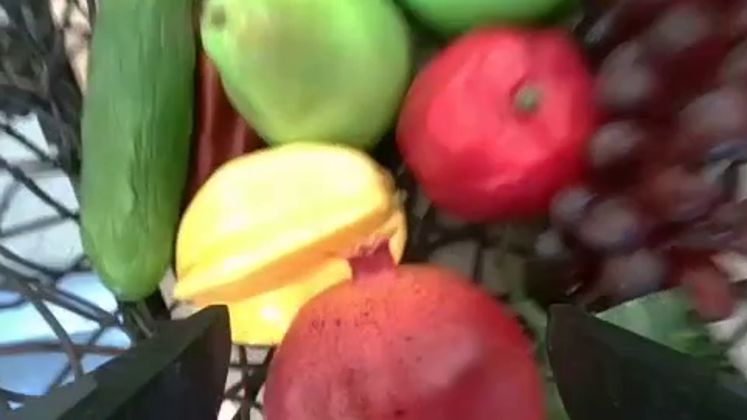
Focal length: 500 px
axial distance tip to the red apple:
5.6 centimeters.
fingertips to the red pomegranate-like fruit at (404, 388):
0.2 centimeters to the right, then 1.4 centimeters down, then 0.4 centimeters back.
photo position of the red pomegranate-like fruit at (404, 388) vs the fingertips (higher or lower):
Lower.
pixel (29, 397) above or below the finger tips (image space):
Below.
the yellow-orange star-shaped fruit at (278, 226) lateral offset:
3.3 centimeters to the left.
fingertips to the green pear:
9.6 centimeters.
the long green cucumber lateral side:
Left.
